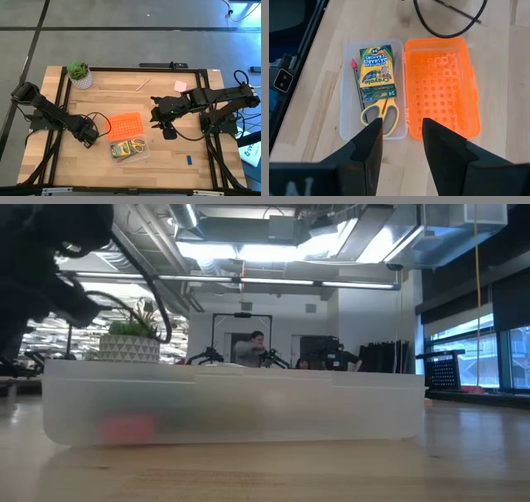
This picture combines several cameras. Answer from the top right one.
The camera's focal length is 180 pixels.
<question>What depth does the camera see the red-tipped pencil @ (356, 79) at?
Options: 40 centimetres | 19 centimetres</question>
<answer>40 centimetres</answer>
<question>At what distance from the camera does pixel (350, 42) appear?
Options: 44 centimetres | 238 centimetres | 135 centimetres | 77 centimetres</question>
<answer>44 centimetres</answer>
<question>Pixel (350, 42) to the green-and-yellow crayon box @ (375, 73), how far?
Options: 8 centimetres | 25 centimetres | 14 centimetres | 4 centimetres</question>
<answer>14 centimetres</answer>
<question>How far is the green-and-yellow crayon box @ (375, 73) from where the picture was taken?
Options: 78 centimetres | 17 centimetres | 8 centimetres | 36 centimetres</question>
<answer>36 centimetres</answer>
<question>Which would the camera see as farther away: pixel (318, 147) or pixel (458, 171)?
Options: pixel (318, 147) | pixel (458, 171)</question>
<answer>pixel (318, 147)</answer>
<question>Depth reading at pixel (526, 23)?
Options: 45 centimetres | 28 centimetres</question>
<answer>45 centimetres</answer>
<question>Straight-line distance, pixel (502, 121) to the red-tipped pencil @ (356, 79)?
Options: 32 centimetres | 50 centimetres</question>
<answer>32 centimetres</answer>
